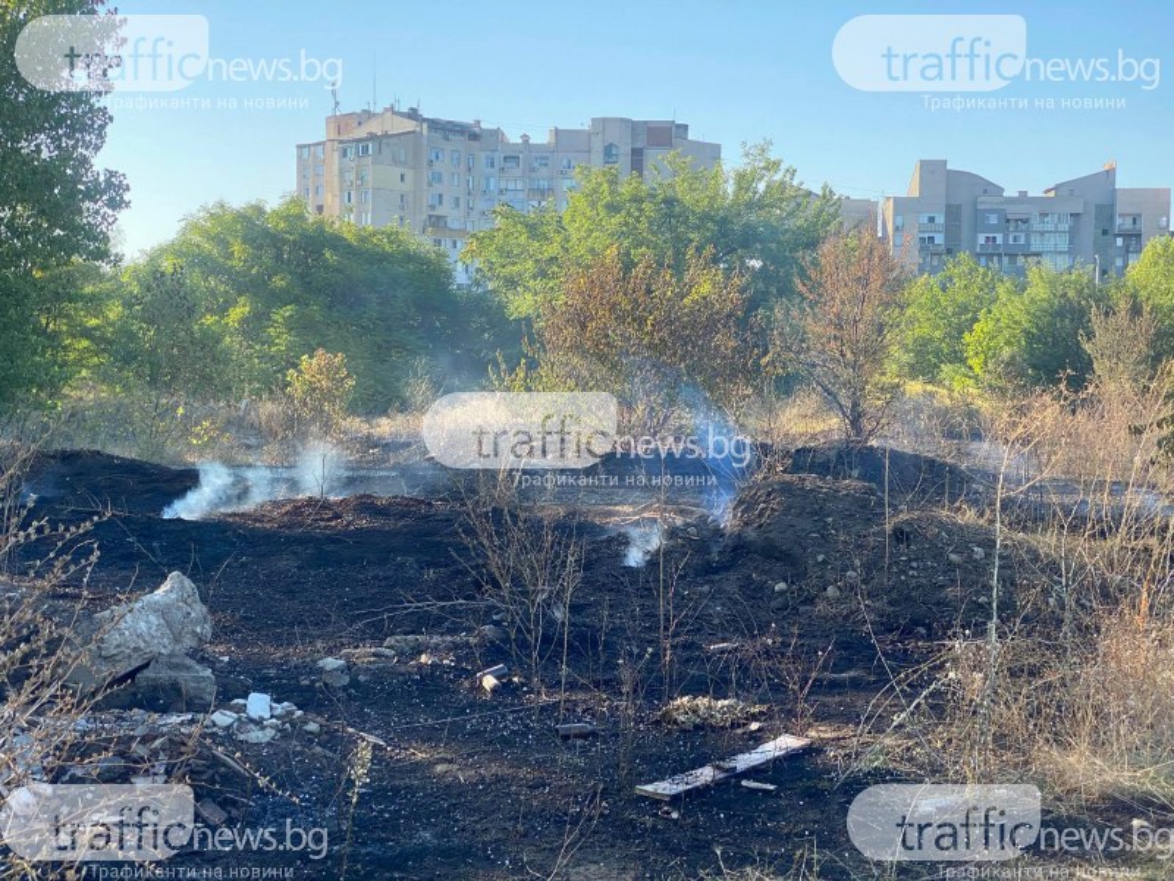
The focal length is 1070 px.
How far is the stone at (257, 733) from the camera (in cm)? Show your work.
Edge pixels: (237, 733), (278, 735)
True size ≈ 19.3 cm
Apparent size = √((278 − 237)² + (735 − 733)²) = 41 px
Distance from the camera = focal length × true size / apparent size = 1070 × 19.3 / 41 = 503.7 cm
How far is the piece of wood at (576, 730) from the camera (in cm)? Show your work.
Edge pixels: (556, 732), (596, 729)
True size ≈ 20.3 cm
Apparent size = √((596 − 556)² + (732 − 729)²) = 40 px
Distance from the camera = focal length × true size / apparent size = 1070 × 20.3 / 40 = 543.0 cm
